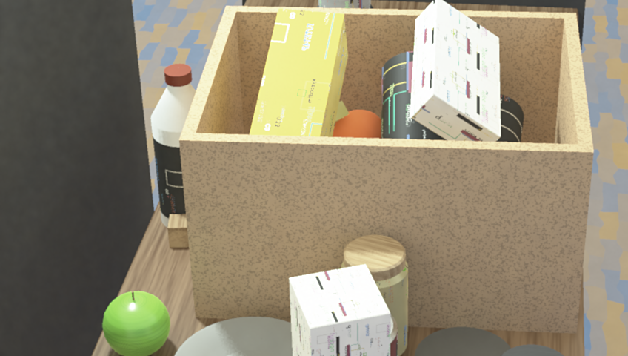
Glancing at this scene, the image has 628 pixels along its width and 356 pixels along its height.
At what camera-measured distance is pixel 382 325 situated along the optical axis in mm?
1158

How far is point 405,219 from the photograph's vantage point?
54.82 inches

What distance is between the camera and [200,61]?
13.137ft

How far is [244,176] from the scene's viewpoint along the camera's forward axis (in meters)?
1.384

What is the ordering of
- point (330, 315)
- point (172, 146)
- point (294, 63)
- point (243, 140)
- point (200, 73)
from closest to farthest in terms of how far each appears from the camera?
1. point (330, 315)
2. point (243, 140)
3. point (294, 63)
4. point (172, 146)
5. point (200, 73)

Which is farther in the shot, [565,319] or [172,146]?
[172,146]

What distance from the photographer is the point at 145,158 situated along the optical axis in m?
2.352

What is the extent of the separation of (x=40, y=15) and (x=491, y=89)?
2.088 ft

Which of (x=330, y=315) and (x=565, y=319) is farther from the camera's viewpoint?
(x=565, y=319)

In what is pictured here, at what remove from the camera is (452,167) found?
135.5 centimetres

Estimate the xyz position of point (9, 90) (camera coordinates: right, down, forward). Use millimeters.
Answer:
(-370, -107, 1705)

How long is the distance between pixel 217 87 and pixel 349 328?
432mm

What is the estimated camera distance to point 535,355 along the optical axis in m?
1.251

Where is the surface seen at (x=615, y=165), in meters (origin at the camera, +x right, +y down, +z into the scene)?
(0.751, -0.032, 3.483)

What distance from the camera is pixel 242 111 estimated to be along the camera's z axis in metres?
1.678

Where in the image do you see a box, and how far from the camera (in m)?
[302,75], 1.448 m

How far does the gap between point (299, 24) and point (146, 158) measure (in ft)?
3.026

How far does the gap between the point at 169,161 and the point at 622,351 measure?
1578 mm
